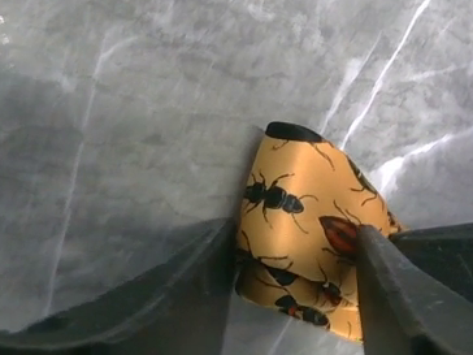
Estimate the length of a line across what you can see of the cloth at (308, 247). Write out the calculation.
Physical size ~ 5.0 cm
Opposite edges: (284, 314), (343, 153)
Size in the image = sqrt((343 - 284)**2 + (314 - 153)**2) = 171 px
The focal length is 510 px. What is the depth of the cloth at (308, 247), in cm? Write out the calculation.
Distance from the camera = focal length * physical size / size in the image = 510 * 5.0 / 171 = 14.9 cm
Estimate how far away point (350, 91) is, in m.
0.177
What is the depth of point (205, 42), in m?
0.141
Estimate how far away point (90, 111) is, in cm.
12.4
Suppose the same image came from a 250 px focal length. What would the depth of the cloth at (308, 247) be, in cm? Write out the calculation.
Distance from the camera = focal length * physical size / size in the image = 250 * 5.0 / 171 = 7.3 cm
